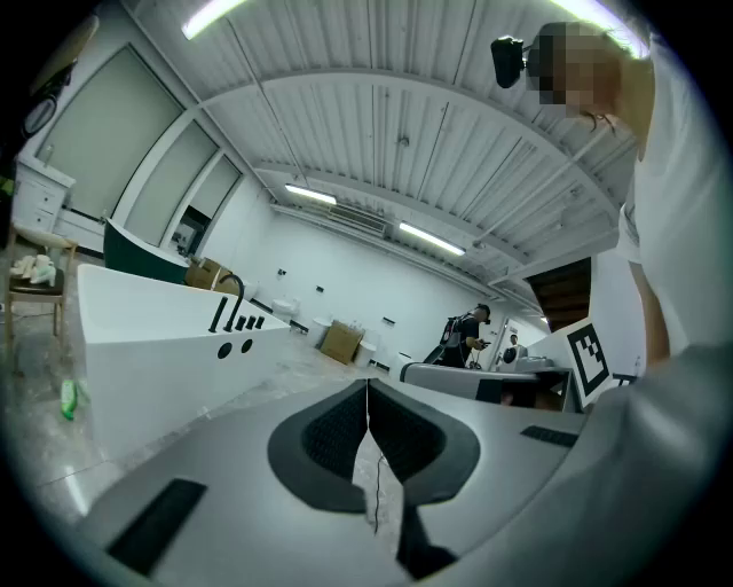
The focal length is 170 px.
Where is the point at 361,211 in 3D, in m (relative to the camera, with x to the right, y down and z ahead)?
(-0.087, -1.521, 3.074)

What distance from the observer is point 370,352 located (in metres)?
3.148

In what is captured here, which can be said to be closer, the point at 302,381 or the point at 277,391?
the point at 277,391

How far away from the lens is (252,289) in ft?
12.101

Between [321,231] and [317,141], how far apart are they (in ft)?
7.570

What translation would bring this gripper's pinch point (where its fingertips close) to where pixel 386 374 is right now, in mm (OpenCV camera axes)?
(414, 1630, 3237)

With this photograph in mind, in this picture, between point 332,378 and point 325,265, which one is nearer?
point 332,378

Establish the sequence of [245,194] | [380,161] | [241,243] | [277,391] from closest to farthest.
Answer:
1. [277,391]
2. [380,161]
3. [245,194]
4. [241,243]

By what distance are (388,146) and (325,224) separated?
96.26 inches

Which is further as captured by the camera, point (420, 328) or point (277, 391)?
point (420, 328)

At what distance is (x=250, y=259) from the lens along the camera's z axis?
413.4cm

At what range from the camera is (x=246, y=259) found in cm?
401.2

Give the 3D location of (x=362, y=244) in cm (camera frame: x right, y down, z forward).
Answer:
(-8.4, -114.6, 406.6)

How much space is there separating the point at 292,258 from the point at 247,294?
137.8 centimetres

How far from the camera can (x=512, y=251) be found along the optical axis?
2258 millimetres

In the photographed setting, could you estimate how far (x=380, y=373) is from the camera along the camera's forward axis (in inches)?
128.57

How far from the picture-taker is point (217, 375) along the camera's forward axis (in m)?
0.750

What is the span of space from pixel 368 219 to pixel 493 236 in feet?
7.419

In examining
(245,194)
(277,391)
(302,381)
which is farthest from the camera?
(245,194)

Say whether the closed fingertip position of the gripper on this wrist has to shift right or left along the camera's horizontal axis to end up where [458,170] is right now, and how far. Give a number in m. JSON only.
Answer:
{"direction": "right", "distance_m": 1.072}

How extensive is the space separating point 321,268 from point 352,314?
4.332ft

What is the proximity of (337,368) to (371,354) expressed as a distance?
82.0 cm

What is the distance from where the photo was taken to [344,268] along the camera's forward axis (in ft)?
13.162

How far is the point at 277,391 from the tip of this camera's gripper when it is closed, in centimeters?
169.4

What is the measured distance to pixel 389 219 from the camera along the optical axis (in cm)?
313.4

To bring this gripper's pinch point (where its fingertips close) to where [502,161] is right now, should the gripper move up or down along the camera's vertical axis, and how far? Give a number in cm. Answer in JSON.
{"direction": "up", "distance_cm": 138.4}

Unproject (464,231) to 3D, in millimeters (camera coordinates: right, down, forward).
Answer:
(1495, -935, 2345)
